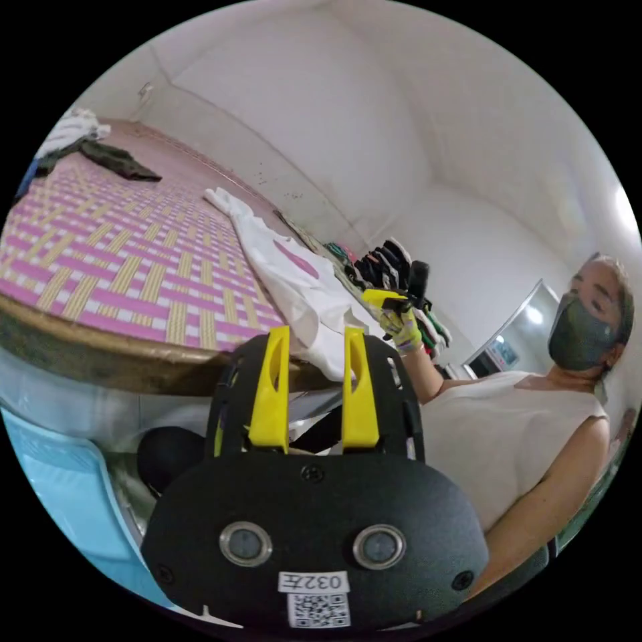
Distance of pixel <250, 255> from camera < 0.6 meters? Answer: Yes.
Please identify which of pixel <459, 245> and pixel <390, 217> is nearest the camera. Answer: pixel <459, 245>
Roughly how much farther back than pixel <228, 277> is pixel <346, 222>? Give it in metres. Answer: 1.92
Is distance camera to pixel <303, 161> smaller than 0.9 meters? Answer: No.
